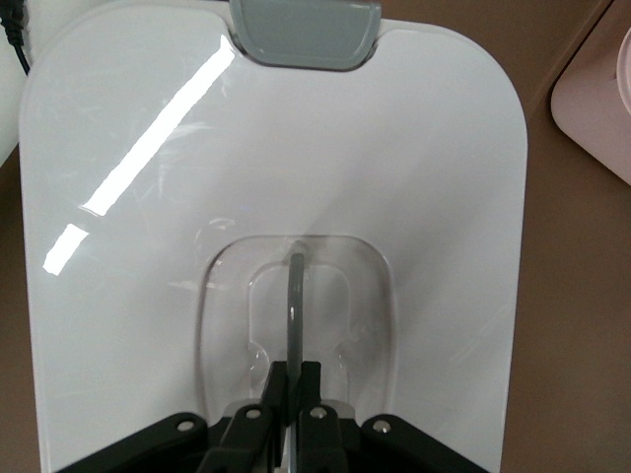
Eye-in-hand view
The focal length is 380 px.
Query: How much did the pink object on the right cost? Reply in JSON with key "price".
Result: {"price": "can't tell from the photo"}
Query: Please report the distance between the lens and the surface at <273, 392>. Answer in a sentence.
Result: The z-distance from the camera to the surface at <273, 392> is 13.4 centimeters.
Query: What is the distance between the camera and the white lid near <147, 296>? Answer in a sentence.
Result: In camera coordinates, the white lid near <147, 296> has a depth of 17.3 centimeters.
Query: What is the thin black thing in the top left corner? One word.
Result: Cable
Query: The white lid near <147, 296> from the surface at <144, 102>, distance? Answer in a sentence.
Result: The 3D distance between the white lid near <147, 296> and the surface at <144, 102> comes to 8.4 centimeters.
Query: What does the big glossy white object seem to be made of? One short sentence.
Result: It seems to be made of plastic.
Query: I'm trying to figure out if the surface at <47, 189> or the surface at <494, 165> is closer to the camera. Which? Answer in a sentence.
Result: Depth-wise, of the surface at <47, 189> and the surface at <494, 165>, the nearer is the surface at <47, 189>.
